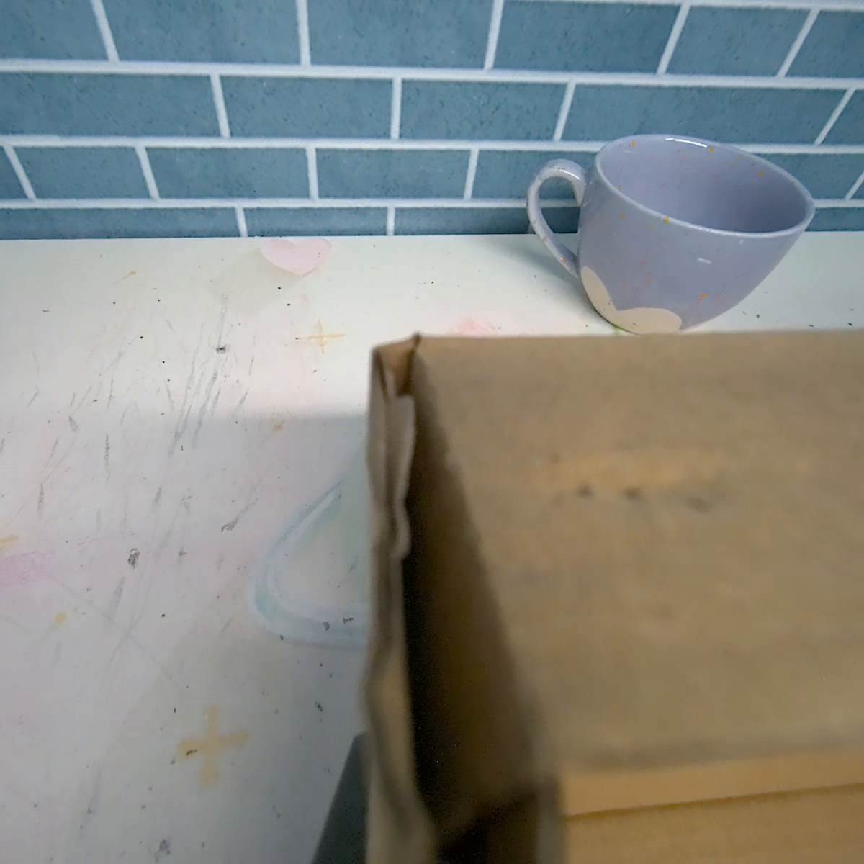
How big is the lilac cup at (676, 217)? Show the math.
Physical span: about 12.2 cm
Opposite edges: (615, 141), (741, 299)
Span in the image = sqrt((741 - 615)^2 + (299 - 141)^2) = 202 px
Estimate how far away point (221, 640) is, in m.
0.197
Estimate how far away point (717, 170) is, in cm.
31.3
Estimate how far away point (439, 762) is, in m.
0.074
